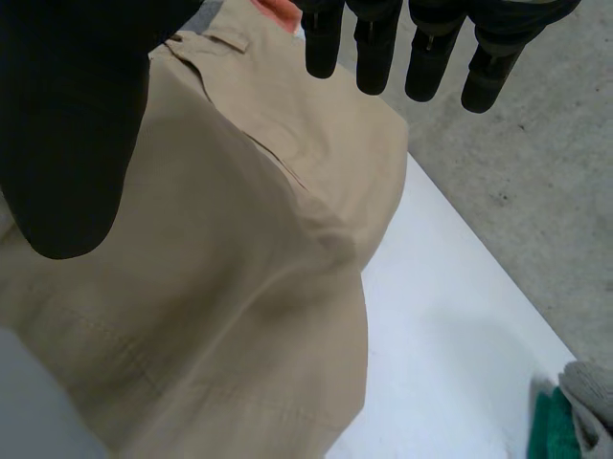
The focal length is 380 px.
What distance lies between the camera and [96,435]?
145 millimetres

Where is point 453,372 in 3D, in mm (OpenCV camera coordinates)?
(133, 130, 332)

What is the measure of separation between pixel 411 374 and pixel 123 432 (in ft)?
0.705

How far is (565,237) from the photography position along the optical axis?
596 millimetres

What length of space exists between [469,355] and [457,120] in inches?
17.94

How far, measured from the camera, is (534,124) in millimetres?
605

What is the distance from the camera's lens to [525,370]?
43.3cm

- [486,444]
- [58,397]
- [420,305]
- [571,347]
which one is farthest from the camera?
[571,347]

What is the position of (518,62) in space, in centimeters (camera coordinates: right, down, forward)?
(35.1, -26.8, 60.9)

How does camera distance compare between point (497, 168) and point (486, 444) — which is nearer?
point (486, 444)

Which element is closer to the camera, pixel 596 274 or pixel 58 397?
pixel 58 397

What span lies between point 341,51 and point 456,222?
43.3 centimetres

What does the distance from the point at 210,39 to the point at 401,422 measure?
40.3 centimetres

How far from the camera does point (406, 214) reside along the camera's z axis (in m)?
0.501

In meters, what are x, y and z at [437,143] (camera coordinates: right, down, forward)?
(0.249, -0.154, 0.701)

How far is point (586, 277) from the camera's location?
23.06 inches

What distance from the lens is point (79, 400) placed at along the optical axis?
0.491 feet

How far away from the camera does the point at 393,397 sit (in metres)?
0.264

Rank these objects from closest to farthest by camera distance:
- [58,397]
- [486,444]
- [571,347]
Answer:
[58,397] < [486,444] < [571,347]

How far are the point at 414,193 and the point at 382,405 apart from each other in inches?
15.38

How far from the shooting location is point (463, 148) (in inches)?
26.57

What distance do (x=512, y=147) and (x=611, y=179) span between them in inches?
5.64

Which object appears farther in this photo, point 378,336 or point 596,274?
point 596,274
